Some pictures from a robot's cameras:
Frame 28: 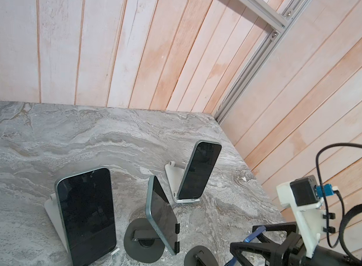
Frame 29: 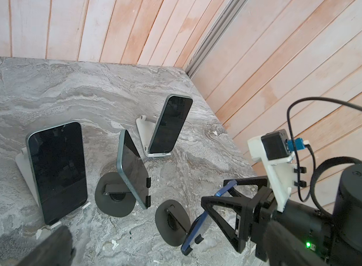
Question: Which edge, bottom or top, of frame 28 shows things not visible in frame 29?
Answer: top

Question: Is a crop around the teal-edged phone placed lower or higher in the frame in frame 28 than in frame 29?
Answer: lower

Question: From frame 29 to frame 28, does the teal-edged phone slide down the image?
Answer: yes

